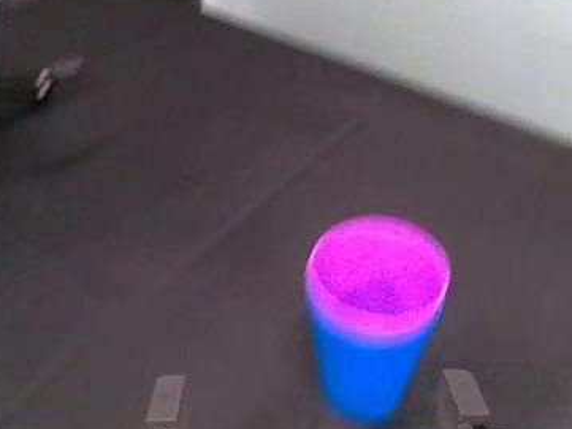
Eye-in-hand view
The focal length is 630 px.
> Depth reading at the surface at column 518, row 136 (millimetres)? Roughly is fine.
530
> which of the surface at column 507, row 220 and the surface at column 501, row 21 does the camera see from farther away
surface at column 501, row 21
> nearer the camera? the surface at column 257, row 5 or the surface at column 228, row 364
surface at column 228, row 364
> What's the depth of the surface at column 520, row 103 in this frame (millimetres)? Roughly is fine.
827
